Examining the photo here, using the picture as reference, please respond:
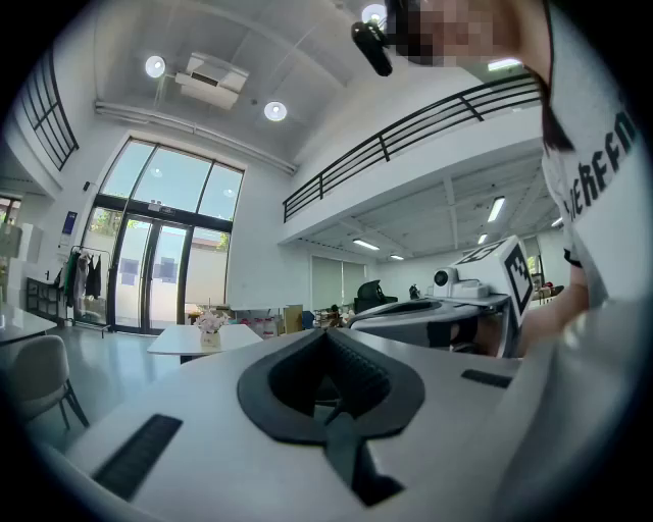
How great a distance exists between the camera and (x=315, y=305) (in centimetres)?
451.4

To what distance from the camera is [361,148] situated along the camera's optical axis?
2.483 m

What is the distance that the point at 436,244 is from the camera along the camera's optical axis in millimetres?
4421

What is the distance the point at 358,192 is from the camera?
2.221 m

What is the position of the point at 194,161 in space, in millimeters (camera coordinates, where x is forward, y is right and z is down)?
(2893, -3335, -2443)

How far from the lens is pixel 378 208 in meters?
2.727

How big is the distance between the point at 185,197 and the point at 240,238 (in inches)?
67.03

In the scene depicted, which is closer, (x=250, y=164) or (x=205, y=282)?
(x=205, y=282)

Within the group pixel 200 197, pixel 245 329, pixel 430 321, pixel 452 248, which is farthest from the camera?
pixel 452 248

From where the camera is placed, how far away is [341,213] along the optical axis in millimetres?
2496

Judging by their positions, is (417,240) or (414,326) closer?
(414,326)

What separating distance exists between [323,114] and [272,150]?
1761 millimetres

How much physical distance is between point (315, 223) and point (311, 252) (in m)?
1.929

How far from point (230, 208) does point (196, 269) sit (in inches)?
67.29

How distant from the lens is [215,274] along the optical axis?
3061mm

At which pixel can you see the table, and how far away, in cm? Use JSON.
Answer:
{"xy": [194, 340], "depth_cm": 73.6}

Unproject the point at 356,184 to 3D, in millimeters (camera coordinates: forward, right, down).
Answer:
(2273, 528, -1138)

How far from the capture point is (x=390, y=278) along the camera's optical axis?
596.9 cm
